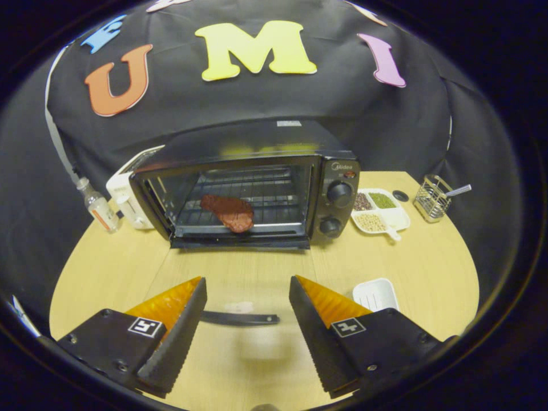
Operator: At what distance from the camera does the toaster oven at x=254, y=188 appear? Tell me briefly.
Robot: About 16.9 inches from the camera.
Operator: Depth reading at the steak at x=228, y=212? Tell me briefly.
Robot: Looks like 12.6 inches.
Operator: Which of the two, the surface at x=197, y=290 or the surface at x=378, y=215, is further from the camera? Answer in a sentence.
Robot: It would be the surface at x=378, y=215.
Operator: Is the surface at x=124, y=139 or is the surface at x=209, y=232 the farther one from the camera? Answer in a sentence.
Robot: That would be the surface at x=124, y=139.
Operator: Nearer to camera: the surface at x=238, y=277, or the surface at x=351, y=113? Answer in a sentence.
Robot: The surface at x=238, y=277 is closer.
